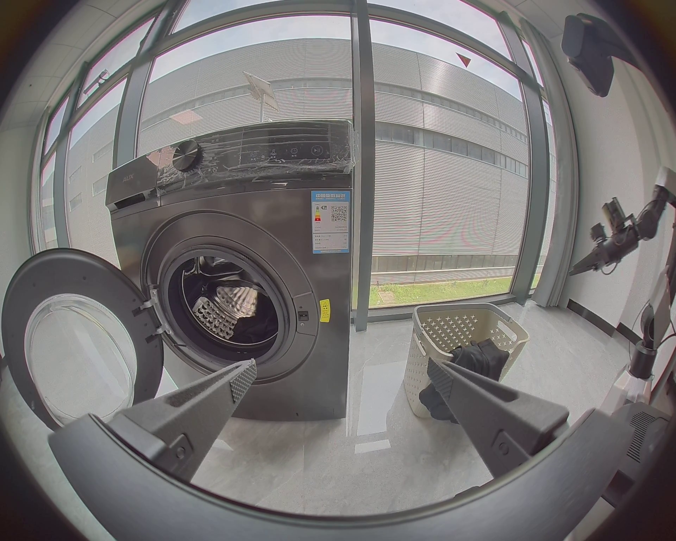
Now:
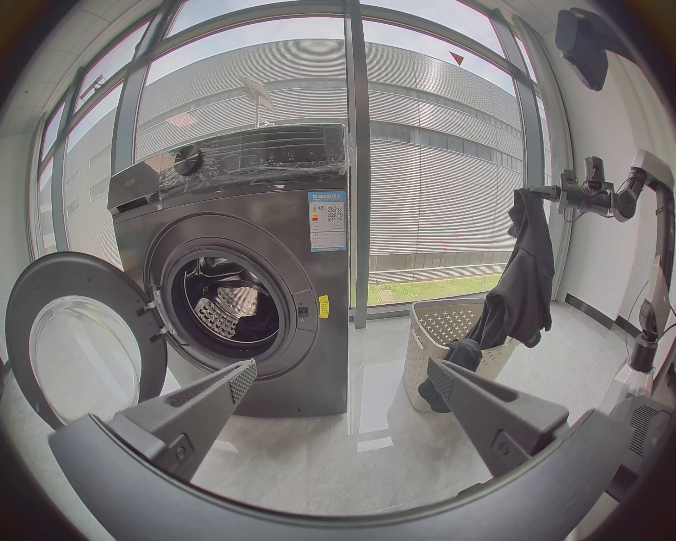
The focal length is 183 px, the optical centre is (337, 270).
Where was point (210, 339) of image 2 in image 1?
[207, 339]
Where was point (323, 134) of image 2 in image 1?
[328, 130]
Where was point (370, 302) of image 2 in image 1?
[371, 304]
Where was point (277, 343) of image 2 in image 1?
[276, 346]
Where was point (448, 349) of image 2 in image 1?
[451, 356]
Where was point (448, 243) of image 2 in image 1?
[450, 246]
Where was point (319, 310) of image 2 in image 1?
[319, 314]
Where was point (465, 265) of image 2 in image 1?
[467, 268]
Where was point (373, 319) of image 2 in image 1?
[374, 321]
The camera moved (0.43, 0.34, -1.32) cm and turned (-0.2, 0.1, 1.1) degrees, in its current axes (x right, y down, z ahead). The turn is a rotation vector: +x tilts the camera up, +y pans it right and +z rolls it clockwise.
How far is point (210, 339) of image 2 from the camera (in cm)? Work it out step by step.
In image 1: (207, 339)
Lens distortion: too large to triangulate
Depth ~ 44.8 cm
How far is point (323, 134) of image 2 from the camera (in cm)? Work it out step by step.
In image 1: (328, 130)
Lens distortion: too large to triangulate
Depth ~ 27.7 cm
